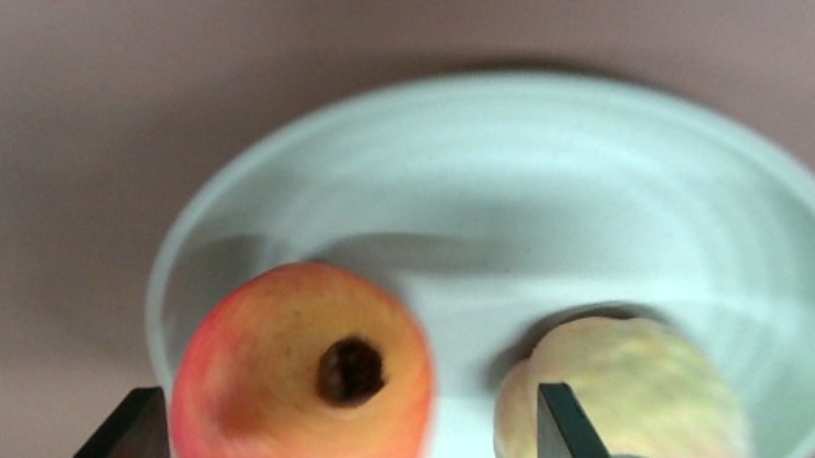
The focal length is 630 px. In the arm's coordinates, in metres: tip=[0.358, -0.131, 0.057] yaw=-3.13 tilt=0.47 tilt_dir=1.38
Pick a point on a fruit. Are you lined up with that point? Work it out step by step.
Fruit: at (302, 397)
Going straight down, the gripper lands at: (354, 399)
Error right in the picture ~ -0.012 m
Error up in the picture ~ 0.003 m
Picture right, in the arm's axes = (cos(yaw), sin(yaw)) = (cos(-3.13), sin(-3.13)) = (-1.000, -0.012)
Picture up, in the arm's axes = (-sin(yaw), cos(yaw)) = (0.012, -1.000)
Move = error right * picture right + error up * picture up = -0.012 * (-1.000, -0.012) + 0.003 * (0.012, -1.000) = (0.012, -0.003) m
Goal = tip + move = (0.358, -0.131) + (0.012, -0.003) = (0.370, -0.134) m
Distance to move = sqrt(0.012**2 + (-0.003)**2) = 0.012 m
Lined up (within 0.02 m)? 0.012 < 0.02, so yes
